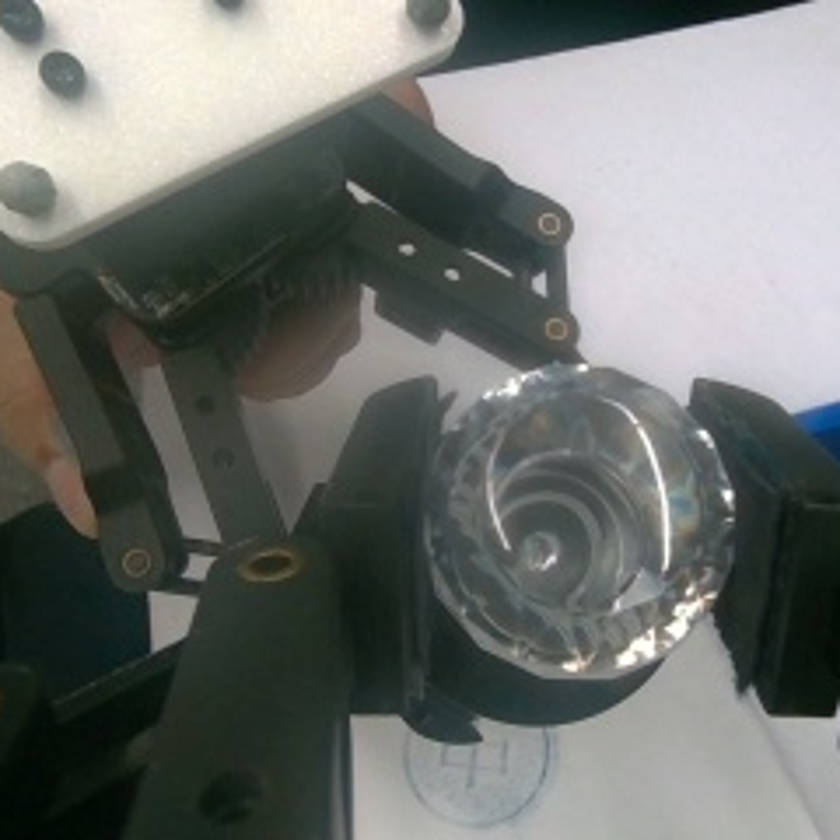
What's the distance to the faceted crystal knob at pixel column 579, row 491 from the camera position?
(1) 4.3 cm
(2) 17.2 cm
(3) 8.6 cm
3
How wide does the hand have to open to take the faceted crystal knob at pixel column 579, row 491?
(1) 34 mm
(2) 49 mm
1
